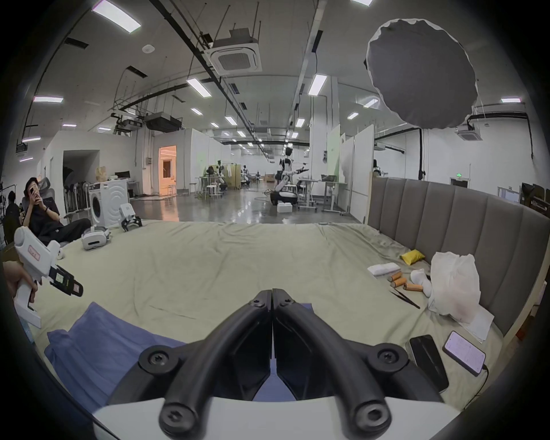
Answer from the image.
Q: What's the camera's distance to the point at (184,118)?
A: 570.9 cm
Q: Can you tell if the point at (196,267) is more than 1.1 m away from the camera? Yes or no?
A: no
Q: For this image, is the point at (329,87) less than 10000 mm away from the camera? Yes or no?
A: yes
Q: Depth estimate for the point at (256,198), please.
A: 518.8 cm
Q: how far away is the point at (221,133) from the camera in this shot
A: 673.8 cm
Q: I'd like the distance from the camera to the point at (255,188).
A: 661.5 cm
